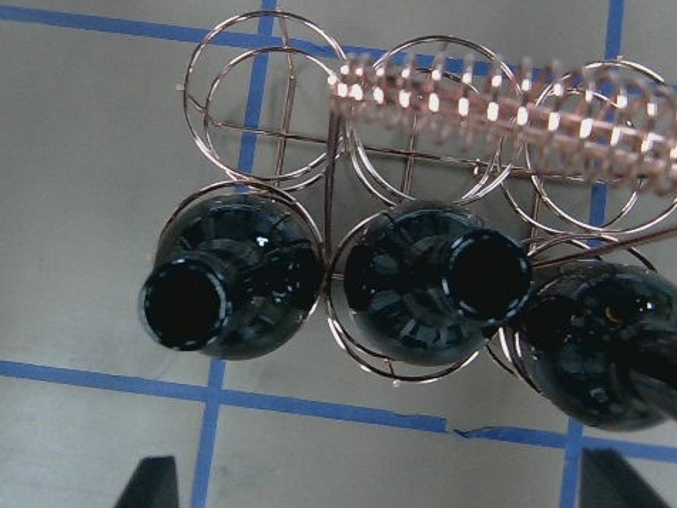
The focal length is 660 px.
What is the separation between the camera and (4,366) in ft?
1.43

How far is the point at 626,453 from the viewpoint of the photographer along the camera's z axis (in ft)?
1.43

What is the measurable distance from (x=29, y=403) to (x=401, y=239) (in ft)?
0.99

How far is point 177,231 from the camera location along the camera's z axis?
0.28 m

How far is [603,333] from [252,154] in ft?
0.84

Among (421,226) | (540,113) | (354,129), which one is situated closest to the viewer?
(540,113)

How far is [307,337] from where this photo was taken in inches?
17.22

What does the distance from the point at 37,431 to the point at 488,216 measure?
1.080 feet

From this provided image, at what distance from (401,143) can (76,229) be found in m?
0.23

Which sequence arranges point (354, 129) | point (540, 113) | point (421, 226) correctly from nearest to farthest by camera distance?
point (540, 113), point (421, 226), point (354, 129)

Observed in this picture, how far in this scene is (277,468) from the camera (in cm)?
43.6

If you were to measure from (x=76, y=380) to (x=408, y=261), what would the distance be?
0.28 metres

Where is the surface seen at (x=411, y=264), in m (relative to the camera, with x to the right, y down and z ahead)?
(0.028, 0.004, 0.257)

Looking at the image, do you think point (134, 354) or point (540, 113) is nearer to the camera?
point (540, 113)

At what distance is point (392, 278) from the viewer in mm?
264

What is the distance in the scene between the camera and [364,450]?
17.18 inches

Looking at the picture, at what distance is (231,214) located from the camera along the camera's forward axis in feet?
0.91

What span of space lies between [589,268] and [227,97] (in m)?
0.26

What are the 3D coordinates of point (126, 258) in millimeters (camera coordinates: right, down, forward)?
(-142, 3, 438)

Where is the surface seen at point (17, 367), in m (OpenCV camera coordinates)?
(-0.212, 0.075, 0.437)

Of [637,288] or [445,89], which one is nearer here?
[445,89]

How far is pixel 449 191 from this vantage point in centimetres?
43.9

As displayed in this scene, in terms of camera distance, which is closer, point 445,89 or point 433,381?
point 445,89
